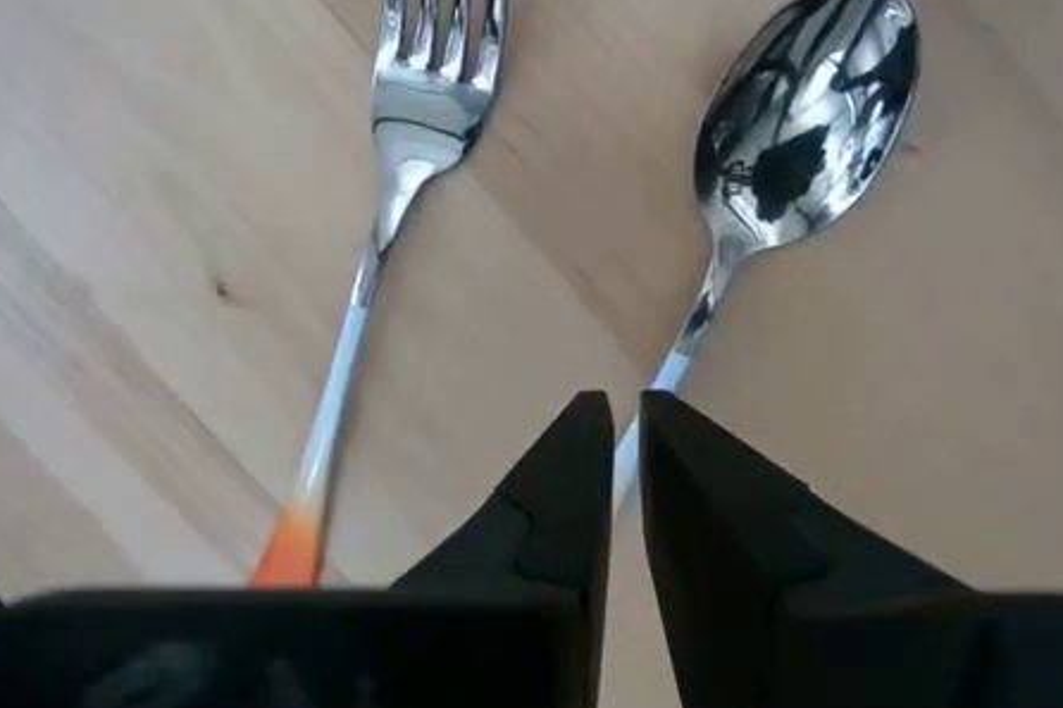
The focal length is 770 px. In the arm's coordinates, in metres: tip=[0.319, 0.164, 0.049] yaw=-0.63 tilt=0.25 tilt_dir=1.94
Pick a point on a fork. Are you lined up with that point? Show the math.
Fork: pixel (423, 82)
Going straight down, the gripper lands at: (662, 325)
Error right in the image ≈ -0.050 m
Error up in the image ≈ 0.049 m
Image right, in the arm's axes = (cos(yaw), sin(yaw)) = (cos(-0.63), sin(-0.63)) = (0.808, -0.589)
Image up, in the arm's axes = (-sin(yaw), cos(yaw)) = (0.589, 0.808)
Move = error right × image right + error up × image up = -0.050 × (0.808, -0.589) + 0.049 × (0.589, 0.808) = (-0.012, 0.069) m
New position = tip + move = (0.319, 0.164) + (-0.012, 0.069) = (0.307, 0.233) m
Distance to move = √((-0.012)² + 0.069²) = 0.070 m
Lined up (within 0.02 m)? 0.070 ≥ 0.02, so no
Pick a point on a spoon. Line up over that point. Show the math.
Spoon: pixel (811, 82)
Going straight down, the gripper lands at: (662, 325)
Error right in the image ≈ 0.025 m
Error up in the image ≈ 0.049 m
Image right, in the arm's axes = (cos(yaw), sin(yaw)) = (cos(-0.63), sin(-0.63)) = (0.808, -0.589)
Image up, in the arm's axes = (-sin(yaw), cos(yaw)) = (0.589, 0.808)
Move = error right × image right + error up × image up = 0.025 × (0.808, -0.589) + 0.049 × (0.589, 0.808) = (0.049, 0.025) m
New position = tip + move = (0.319, 0.164) + (0.049, 0.025) = (0.368, 0.189) m
Distance to move = √(0.049² + 0.025²) = 0.055 m
Already lined up (within 0.02 m)? 0.055 ≥ 0.02, so no
